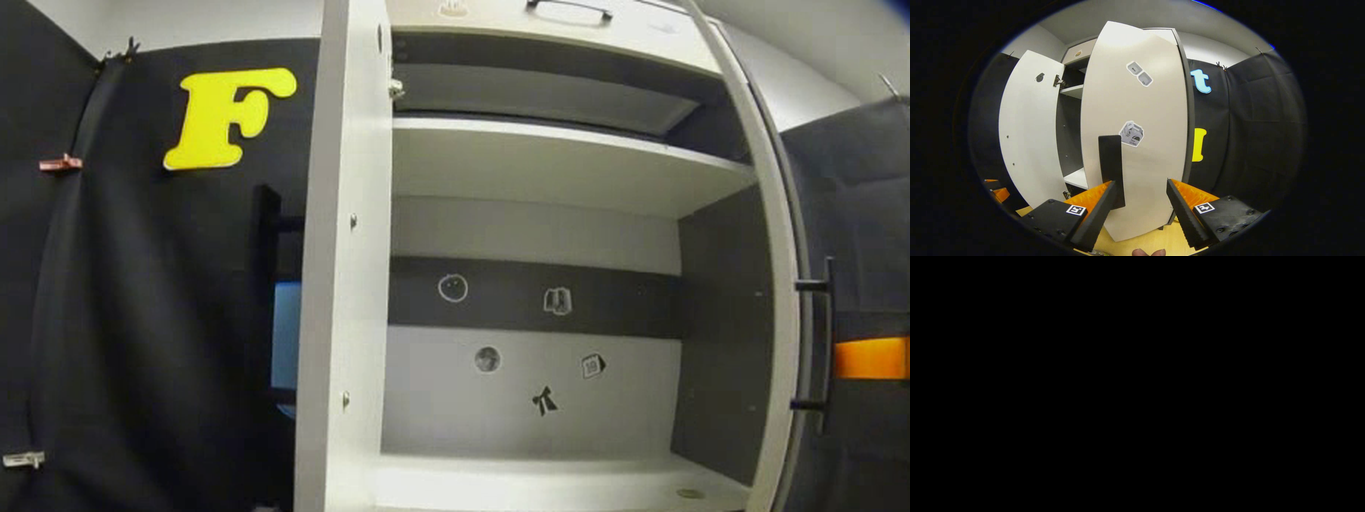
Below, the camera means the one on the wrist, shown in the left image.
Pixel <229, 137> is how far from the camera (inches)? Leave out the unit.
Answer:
37.0
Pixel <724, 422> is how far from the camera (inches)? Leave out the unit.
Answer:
22.3
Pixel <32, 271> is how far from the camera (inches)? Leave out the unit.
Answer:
26.4
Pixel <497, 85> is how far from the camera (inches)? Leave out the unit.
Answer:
27.2
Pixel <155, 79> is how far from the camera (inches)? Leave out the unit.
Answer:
37.4
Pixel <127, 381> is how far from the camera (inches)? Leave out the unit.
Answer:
29.4
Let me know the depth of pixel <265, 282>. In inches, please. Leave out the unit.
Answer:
34.1
